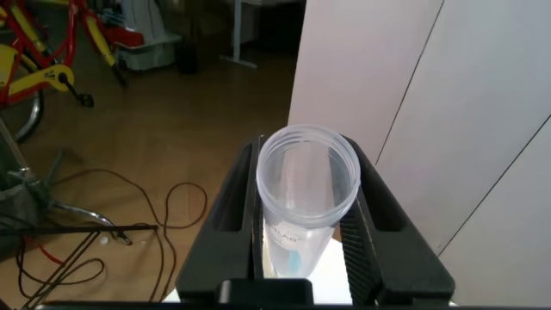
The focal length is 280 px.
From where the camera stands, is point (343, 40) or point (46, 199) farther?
point (46, 199)

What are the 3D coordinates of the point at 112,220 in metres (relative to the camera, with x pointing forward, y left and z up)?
(1.413, 0.807, -0.337)

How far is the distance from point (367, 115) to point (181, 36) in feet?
9.04

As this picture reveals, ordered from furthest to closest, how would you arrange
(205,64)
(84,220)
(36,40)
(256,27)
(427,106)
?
(256,27) > (205,64) > (36,40) > (84,220) > (427,106)

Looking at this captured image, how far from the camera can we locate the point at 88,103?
7.380 ft

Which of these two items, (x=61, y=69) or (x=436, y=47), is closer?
(x=436, y=47)

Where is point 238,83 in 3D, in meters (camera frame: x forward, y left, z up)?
(2.847, 0.328, 0.724)

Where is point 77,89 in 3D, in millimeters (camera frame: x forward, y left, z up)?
(2499, 1742, 588)

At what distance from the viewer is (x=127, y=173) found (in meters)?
1.70

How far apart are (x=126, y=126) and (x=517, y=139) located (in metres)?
2.25

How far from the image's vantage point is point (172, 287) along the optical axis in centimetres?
116.2

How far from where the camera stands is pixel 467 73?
2.819ft

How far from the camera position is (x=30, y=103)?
80.47 inches

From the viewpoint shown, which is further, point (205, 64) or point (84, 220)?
point (205, 64)

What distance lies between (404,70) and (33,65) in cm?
238.5

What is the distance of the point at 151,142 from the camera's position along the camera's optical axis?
1.96 m

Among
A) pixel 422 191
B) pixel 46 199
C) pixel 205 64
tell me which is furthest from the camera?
pixel 205 64

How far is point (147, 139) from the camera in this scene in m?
1.98

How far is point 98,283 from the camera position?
115.2 centimetres

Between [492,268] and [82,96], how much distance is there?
108.80 inches

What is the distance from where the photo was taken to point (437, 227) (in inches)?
45.96

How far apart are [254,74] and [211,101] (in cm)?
75.5

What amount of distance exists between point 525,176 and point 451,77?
1.288 ft
